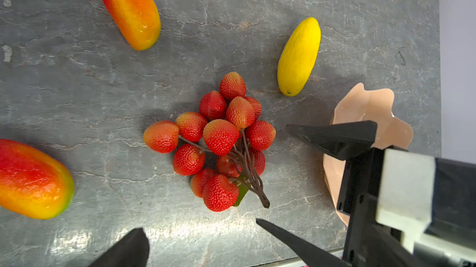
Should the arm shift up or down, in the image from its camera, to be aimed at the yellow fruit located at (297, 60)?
Up, in its own frame.
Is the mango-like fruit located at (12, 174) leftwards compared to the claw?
yes
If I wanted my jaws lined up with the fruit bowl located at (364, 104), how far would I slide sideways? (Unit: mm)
For the fruit bowl located at (364, 104): 225 mm to the right.
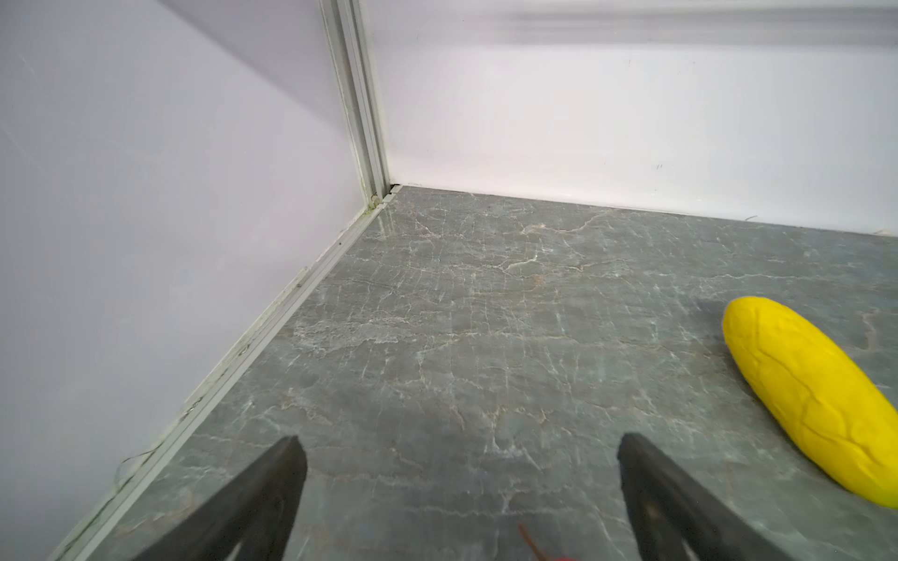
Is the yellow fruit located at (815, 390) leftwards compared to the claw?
no
